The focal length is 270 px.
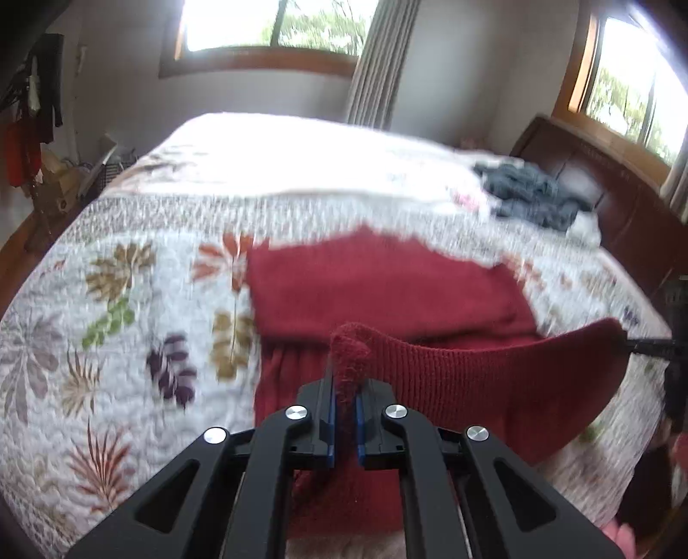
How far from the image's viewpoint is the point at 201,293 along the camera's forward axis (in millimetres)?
295

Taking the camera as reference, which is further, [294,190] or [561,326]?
[294,190]

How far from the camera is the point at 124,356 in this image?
208 millimetres

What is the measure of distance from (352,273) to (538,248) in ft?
1.999

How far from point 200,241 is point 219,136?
70.1cm

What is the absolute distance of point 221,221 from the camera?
43.0 centimetres

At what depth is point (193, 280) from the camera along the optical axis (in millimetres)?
307

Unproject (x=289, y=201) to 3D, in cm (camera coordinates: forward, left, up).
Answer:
(54.6, 12.0, 19.9)

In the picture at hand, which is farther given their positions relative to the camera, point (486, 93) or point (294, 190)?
point (486, 93)

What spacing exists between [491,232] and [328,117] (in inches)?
58.58

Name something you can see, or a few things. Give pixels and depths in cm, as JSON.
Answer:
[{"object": "grey garment", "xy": [532, 198], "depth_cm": 83.3}, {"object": "bed", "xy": [128, 344], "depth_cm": 22.0}, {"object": "red sweater", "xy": [387, 279], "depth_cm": 38.6}]

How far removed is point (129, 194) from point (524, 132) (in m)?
2.128

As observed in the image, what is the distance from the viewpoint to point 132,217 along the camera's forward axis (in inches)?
15.15

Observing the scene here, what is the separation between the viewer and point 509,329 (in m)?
0.366

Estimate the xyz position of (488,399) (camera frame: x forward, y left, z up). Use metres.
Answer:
(0.137, -0.089, -0.067)

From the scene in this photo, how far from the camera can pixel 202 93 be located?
1.227 meters

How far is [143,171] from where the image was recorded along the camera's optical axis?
1.814 ft

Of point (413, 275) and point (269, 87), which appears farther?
point (269, 87)
